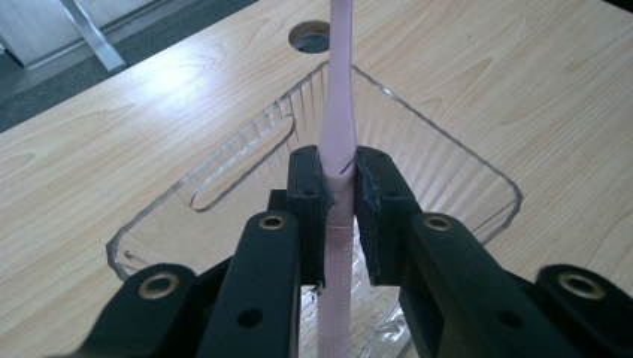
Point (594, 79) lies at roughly 275 millimeters from the camera.
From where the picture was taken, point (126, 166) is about 248 millimeters away.
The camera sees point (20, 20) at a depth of 1269 millimeters.
